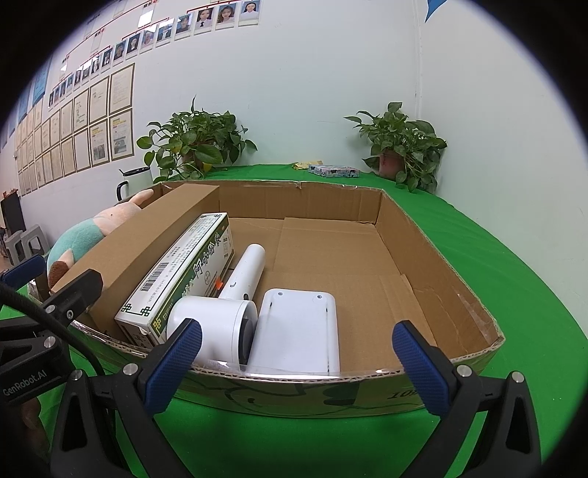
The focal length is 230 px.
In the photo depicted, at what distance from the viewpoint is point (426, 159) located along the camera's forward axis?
2.684 ft

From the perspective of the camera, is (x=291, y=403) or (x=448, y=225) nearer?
(x=291, y=403)

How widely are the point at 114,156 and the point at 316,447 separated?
175.1cm

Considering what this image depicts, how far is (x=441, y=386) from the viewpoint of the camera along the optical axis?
5.6cm

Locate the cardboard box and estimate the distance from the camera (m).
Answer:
[441,279], 0.203 m

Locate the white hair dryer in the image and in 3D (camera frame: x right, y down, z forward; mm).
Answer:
[224, 316], at (-49, 43, 146)

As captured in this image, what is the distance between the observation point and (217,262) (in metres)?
0.247

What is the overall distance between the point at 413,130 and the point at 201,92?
108.5 cm

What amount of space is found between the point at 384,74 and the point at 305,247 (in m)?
1.153

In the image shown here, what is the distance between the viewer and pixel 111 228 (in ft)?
0.676

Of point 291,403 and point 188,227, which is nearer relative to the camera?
point 291,403

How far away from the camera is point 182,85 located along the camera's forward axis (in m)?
0.890

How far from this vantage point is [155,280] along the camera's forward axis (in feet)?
0.523

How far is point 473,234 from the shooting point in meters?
0.488

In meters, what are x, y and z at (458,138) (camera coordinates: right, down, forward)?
(0.610, -0.428, 0.607)

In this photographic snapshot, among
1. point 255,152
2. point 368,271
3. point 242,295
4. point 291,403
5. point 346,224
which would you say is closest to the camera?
point 291,403

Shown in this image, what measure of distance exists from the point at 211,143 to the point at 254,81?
424 millimetres

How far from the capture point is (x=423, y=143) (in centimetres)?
77.4

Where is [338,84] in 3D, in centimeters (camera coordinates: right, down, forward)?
(21.7, -86.4, 91.1)
